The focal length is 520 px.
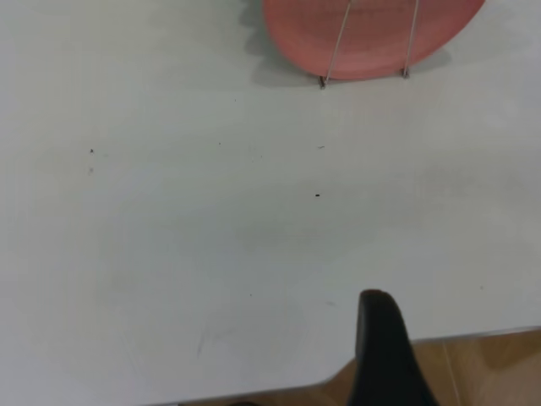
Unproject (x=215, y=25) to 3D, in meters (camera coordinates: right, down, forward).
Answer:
(-0.064, -0.194, 0.549)

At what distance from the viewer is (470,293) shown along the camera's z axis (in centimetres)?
43.0

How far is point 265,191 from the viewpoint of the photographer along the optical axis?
469mm

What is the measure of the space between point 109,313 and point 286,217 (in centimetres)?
16.8

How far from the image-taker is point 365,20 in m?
0.467

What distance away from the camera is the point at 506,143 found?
0.488 meters

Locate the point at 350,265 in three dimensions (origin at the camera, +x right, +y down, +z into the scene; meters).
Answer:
(0.063, 0.048, 0.440)

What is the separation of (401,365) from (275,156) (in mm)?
398

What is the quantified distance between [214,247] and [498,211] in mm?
251

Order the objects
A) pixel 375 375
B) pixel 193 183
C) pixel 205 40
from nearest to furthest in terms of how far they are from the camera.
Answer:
pixel 375 375
pixel 193 183
pixel 205 40

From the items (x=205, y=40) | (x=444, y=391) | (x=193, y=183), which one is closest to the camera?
(x=444, y=391)

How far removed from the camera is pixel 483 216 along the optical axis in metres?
0.458

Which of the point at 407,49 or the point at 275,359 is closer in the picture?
the point at 275,359

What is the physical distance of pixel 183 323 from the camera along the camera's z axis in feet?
1.383

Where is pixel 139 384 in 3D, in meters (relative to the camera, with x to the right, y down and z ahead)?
(-0.106, 0.136, 0.404)

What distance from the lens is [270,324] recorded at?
42.0 centimetres

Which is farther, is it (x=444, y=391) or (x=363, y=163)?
(x=363, y=163)

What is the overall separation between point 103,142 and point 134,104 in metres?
0.050

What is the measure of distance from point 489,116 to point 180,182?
0.300 m

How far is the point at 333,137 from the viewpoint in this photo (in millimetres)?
492

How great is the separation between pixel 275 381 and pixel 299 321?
50 millimetres

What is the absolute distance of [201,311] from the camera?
1.395ft

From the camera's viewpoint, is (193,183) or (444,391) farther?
(193,183)
